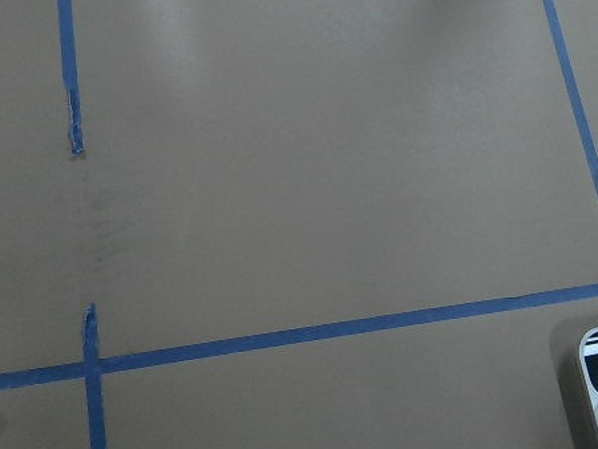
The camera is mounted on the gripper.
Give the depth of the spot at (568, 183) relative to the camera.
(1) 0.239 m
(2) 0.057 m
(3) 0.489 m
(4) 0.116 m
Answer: 3
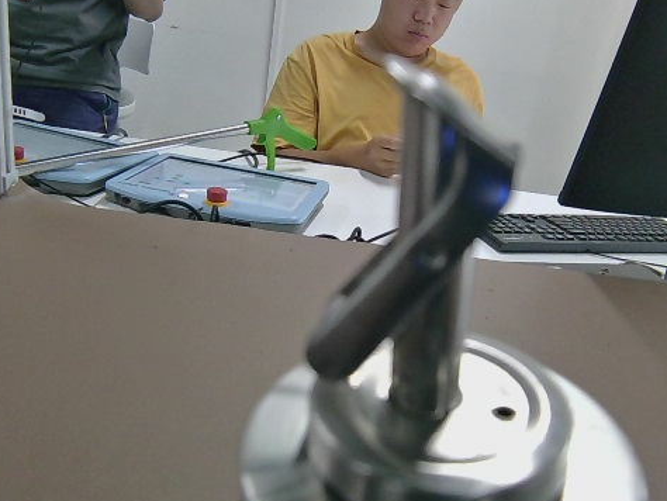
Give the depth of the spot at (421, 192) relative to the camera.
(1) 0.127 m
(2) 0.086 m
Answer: 1
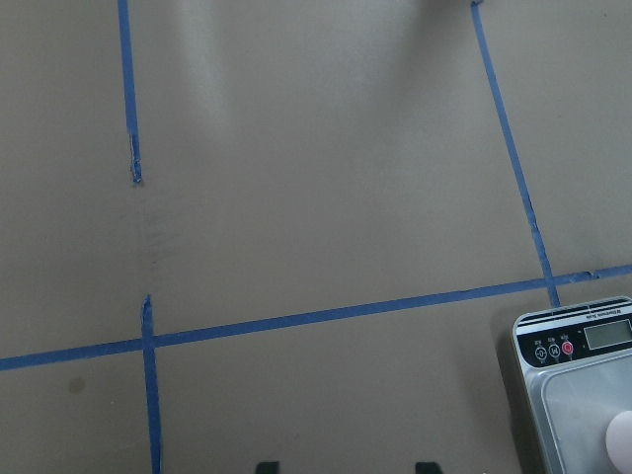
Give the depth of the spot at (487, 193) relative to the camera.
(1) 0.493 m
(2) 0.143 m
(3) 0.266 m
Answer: 1
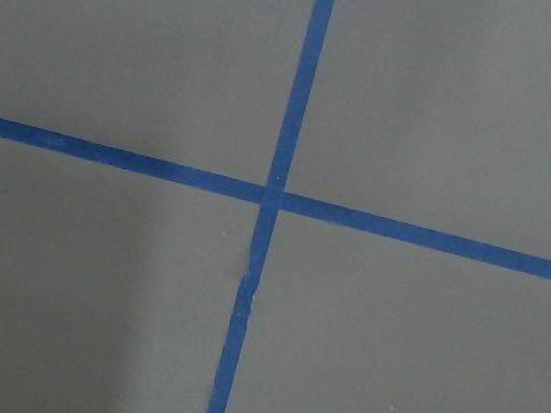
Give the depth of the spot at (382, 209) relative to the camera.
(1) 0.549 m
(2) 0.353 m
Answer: 2
